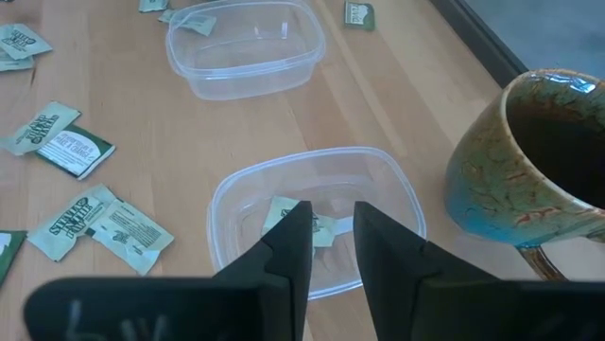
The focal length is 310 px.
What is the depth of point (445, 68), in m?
0.358
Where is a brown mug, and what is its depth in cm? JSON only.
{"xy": [526, 174], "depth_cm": 16.7}
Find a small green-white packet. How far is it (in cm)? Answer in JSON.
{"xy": [58, 115], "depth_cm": 28.6}
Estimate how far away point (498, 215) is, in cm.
19.8
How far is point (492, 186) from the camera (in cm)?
19.0
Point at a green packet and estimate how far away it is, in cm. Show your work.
Pixel: (77, 151)
Opposite edges: (64, 170), (86, 130)
Apparent size = sqrt((86 - 64)**2 + (170 - 130)**2) = 46 px
Actual size ~ 4.0 cm
Distance = focal length * actual size / apparent size = 310 * 4.0 / 46 = 27.0 cm
